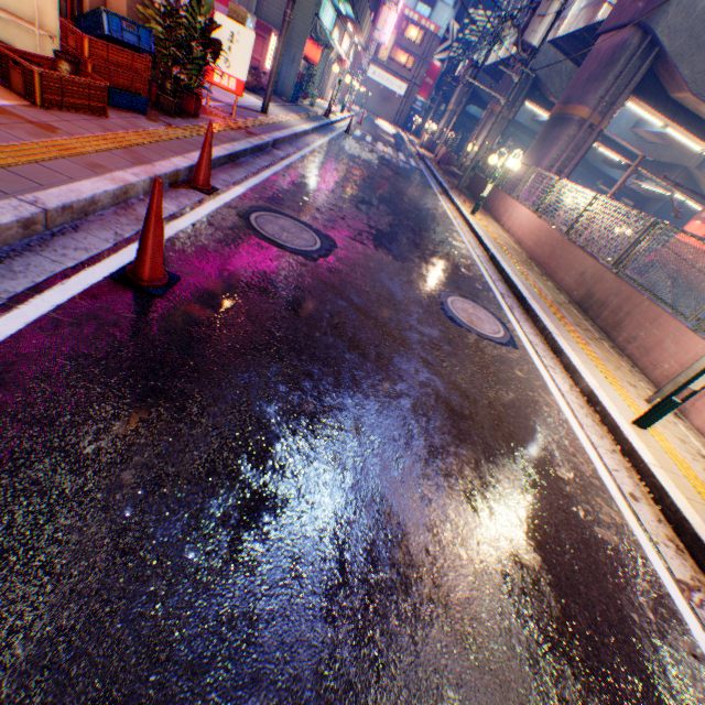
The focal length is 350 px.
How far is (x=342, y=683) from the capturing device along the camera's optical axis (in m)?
1.53

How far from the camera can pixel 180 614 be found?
1.48m

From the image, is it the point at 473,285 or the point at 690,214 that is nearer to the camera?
the point at 473,285

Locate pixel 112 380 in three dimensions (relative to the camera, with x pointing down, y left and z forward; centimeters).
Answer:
(17, 147, 216)

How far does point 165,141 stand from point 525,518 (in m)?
6.48

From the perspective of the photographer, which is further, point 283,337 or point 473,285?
point 473,285

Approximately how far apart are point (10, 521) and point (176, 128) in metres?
6.43

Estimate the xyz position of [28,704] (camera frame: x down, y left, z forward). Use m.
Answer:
(1.15, 1.06, 1.15)

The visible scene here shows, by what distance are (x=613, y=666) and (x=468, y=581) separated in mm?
995

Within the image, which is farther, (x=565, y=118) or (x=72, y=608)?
(x=565, y=118)

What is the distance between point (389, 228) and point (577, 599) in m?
6.87

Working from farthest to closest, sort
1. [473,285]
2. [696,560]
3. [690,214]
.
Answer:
[690,214], [473,285], [696,560]

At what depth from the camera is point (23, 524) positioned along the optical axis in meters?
1.48

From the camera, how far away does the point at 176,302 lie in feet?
9.66

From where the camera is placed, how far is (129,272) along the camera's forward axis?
2.88 m

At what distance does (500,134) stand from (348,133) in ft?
53.0

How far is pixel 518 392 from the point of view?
434cm

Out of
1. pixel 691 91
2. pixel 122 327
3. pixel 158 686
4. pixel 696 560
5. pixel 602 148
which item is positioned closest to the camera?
pixel 158 686

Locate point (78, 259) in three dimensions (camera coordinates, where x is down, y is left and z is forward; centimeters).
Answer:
(-74, 219, 282)

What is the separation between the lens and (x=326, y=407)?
9.05 ft

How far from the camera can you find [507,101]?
16891mm

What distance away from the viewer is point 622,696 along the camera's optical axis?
2012mm

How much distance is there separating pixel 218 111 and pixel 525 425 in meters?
9.29
